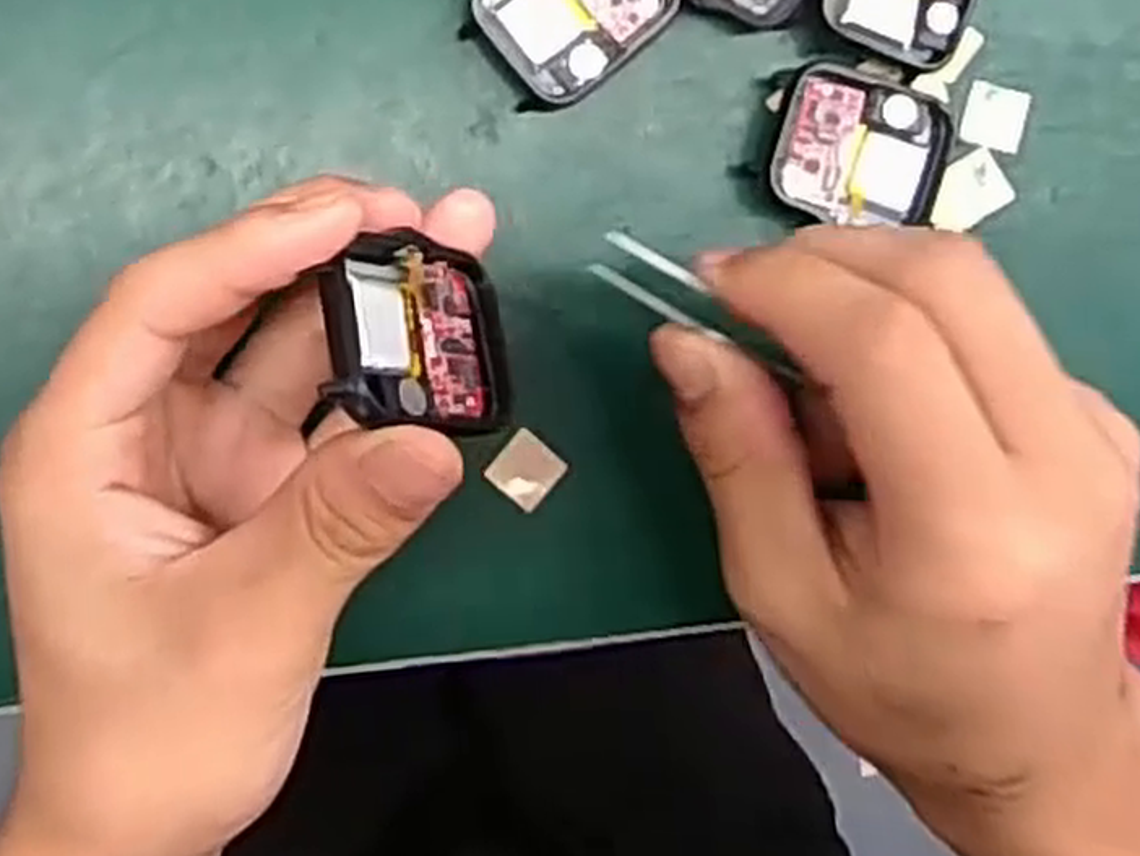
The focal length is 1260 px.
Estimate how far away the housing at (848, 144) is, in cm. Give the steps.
Edge pixels: (772, 146), (952, 146)
True span: about 4.4 cm
Span in pixels = 952 - 772 = 180 px
Distance from the camera = focal length * true span / span in pixels = 1260 * 4.4 / 180 = 30.8 cm
